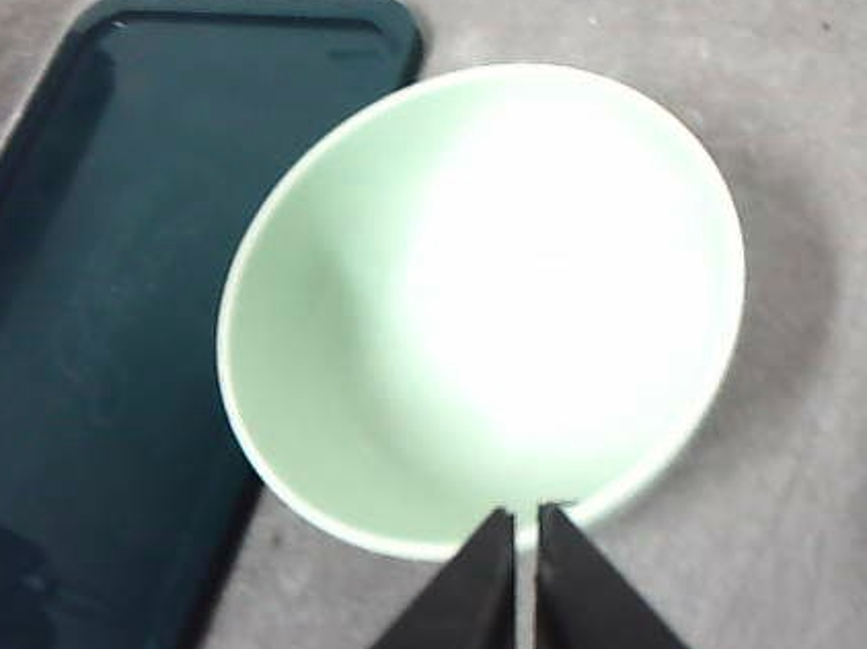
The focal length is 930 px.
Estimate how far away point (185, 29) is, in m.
0.384
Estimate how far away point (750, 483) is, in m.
0.249
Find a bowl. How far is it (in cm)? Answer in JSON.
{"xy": [479, 311], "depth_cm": 29.7}
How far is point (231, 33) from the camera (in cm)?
37.7
